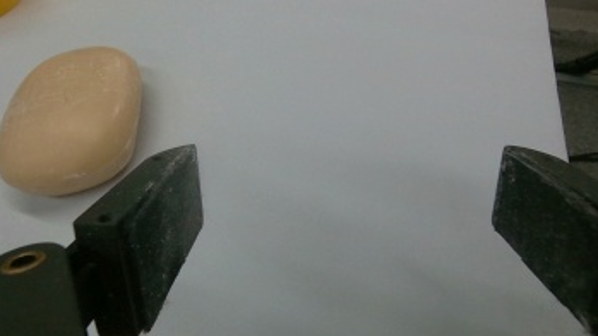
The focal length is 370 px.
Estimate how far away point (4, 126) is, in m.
0.152
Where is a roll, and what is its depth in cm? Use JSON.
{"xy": [71, 131], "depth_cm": 14.7}
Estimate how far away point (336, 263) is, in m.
0.128
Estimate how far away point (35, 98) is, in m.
0.159
